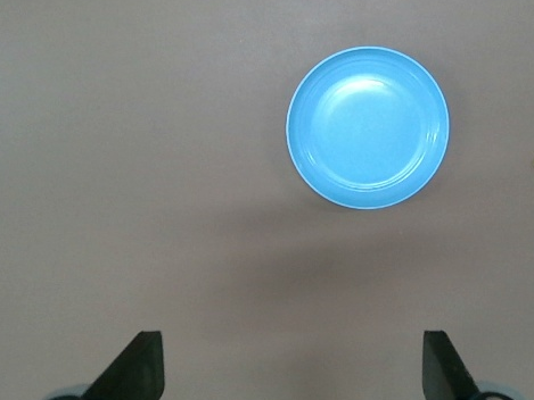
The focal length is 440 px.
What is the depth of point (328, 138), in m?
0.56
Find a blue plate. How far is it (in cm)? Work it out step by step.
Position in the image: (368, 123)
Edges: (287, 127), (449, 127)
Apparent size = 449 - 287 = 162 px
Physical size ≈ 19.6 cm
Distance from the camera = focal length * physical size / apparent size = 440 * 19.6 / 162 = 53.2 cm
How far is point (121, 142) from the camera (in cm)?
56.3
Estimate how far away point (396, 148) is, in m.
0.56
